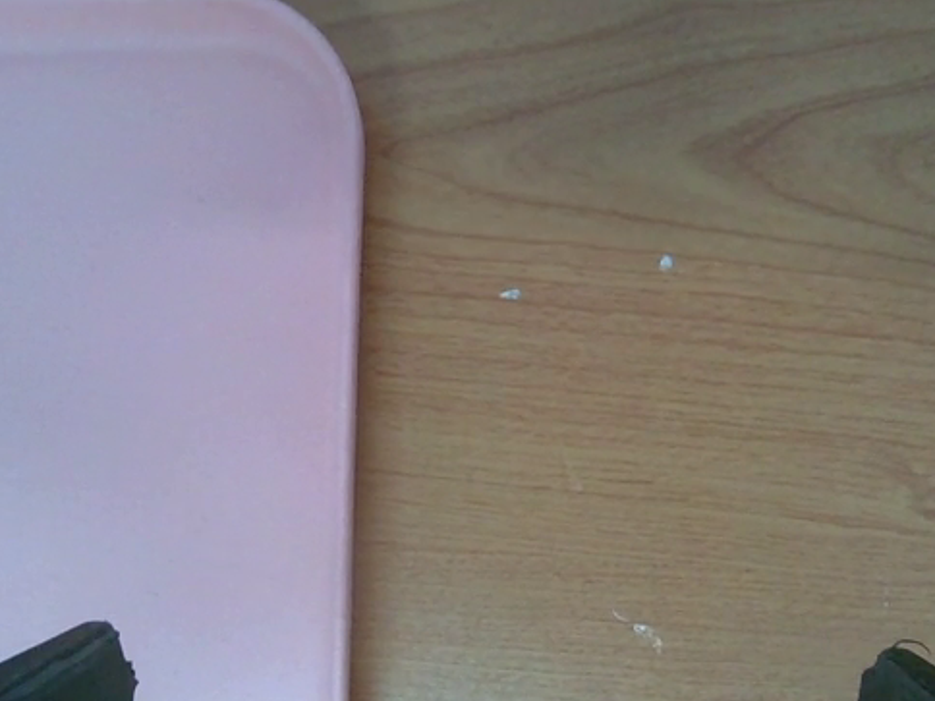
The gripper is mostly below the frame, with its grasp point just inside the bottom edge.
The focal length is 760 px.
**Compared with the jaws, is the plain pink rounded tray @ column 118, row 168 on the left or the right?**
Left for the plain pink rounded tray @ column 118, row 168.

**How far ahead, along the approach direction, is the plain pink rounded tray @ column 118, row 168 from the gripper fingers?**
Close to 4.6 inches.

